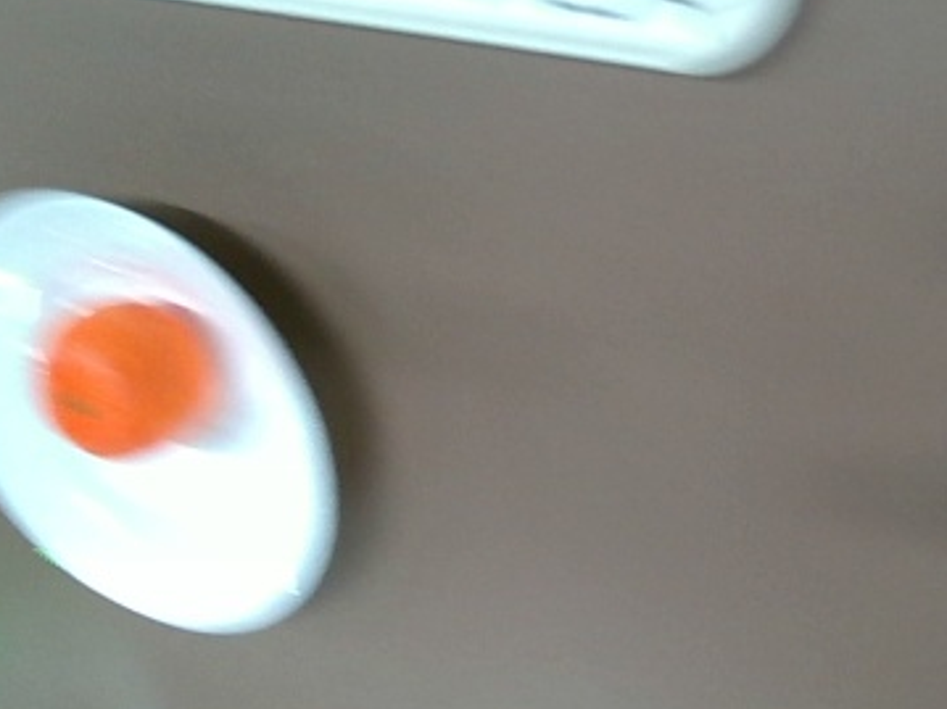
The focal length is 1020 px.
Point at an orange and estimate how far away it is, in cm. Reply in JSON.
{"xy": [125, 372], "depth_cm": 43.3}
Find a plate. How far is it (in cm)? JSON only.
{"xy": [228, 533], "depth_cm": 51.2}
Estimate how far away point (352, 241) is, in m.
0.43
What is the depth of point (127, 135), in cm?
45.4
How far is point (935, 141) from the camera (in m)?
0.34
